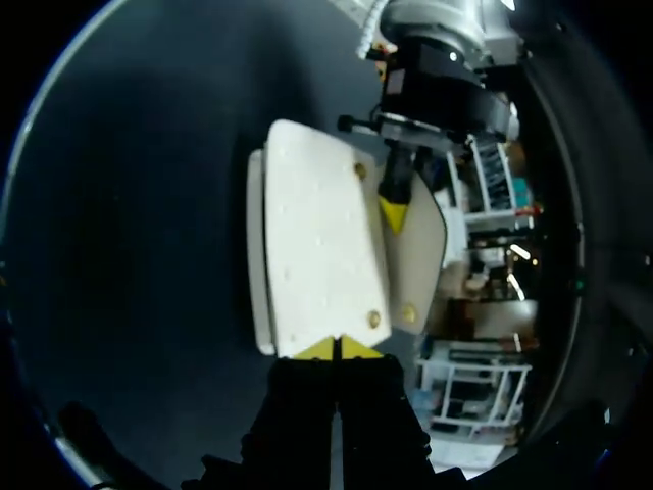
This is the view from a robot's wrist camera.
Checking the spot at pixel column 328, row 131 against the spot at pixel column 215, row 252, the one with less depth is the spot at pixel column 215, row 252.
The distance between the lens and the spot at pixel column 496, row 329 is 112.3 in.
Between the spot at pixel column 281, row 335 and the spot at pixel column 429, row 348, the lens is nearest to the spot at pixel column 281, row 335.
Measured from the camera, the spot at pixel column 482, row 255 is 119.2 in away.
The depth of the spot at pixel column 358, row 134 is 14.2 in.
